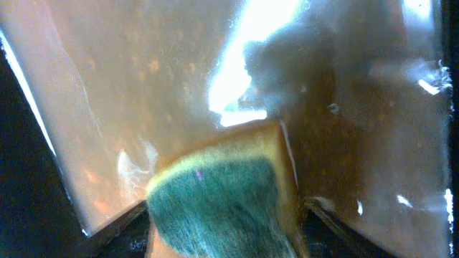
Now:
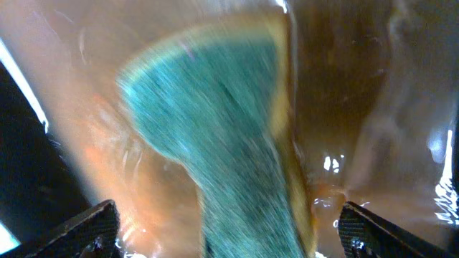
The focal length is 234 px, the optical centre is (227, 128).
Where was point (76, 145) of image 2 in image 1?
[95, 218]
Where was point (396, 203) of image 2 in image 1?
out of view
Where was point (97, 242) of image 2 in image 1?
on the gripper
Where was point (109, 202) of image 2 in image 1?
on the gripper
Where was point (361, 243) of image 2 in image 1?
on the gripper
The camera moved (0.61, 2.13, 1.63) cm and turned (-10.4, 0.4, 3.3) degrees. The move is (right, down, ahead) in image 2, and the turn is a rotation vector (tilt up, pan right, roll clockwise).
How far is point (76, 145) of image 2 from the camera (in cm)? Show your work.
Match in image 1: (95, 218)
Lens distortion: small
With the camera's turn undone = (95, 218) rotated by (10.4, -0.4, -3.3) degrees = (104, 179)
Shift in y = 179 - 145 = 34 px
Pixels from centre = 179 - 128 = 51 px
Depth = (focal length * move down - pixels from centre * move ahead) / shift = (234 * 2.13 - 51 * 1.63) / 34 = (498.42 - 83.13) / 34 = 415.29 / 34 = 12.2 cm
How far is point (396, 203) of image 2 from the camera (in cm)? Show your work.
Match in image 1: out of view, so can't triangulate
Depth ~ 9.5 cm
